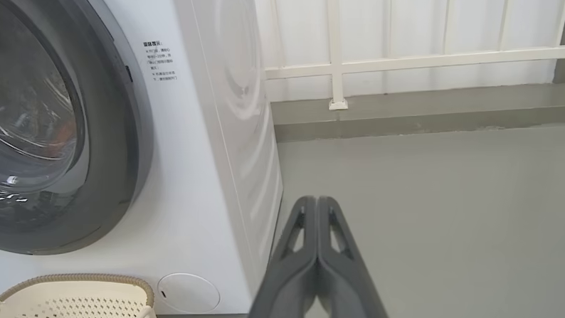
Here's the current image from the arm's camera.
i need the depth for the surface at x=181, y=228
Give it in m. Depth: 0.518m.
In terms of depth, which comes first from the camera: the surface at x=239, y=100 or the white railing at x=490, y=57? That's the surface at x=239, y=100.
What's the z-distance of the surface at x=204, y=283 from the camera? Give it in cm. The depth is 57.0cm.
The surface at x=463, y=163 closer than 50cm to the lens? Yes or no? No.
